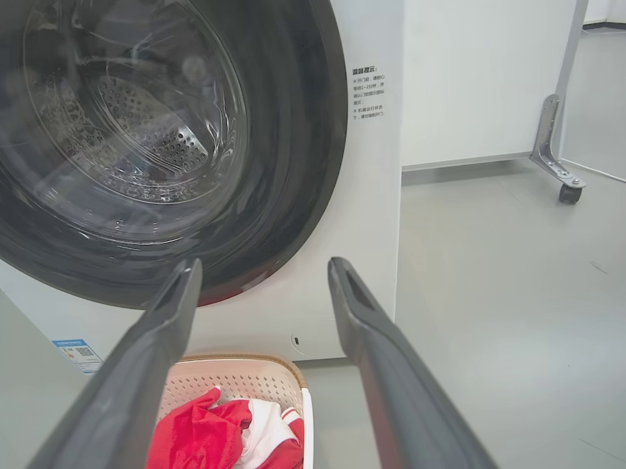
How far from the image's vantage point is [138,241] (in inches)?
15.83

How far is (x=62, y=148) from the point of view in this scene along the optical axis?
380 mm

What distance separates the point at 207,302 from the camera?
42.7 cm

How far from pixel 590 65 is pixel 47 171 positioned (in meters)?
2.583

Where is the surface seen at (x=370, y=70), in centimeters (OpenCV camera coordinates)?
(5.3, -15.4, 32.2)

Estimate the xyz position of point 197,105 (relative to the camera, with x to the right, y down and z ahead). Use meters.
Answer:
(-0.134, -0.149, 0.373)

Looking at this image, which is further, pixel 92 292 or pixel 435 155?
pixel 435 155

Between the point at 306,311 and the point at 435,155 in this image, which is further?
the point at 435,155

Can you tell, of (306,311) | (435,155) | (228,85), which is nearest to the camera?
(228,85)

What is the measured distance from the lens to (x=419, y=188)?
111.2 cm

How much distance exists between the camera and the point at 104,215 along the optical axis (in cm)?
40.0

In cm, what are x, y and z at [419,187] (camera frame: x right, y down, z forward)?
(34.2, -14.9, 111.2)

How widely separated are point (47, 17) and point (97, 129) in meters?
0.117

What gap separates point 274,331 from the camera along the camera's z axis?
1.675 feet

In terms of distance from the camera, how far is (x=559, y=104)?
3.130 feet

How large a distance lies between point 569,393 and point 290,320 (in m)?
0.436

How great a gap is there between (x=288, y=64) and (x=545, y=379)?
589 millimetres

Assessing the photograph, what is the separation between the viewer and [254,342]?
0.522m

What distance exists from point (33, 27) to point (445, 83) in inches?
35.01

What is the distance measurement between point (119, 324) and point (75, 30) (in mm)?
395

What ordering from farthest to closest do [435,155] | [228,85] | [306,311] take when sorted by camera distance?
[435,155] > [306,311] > [228,85]

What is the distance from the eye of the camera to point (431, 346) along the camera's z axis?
0.600 m

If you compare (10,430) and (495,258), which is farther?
(495,258)
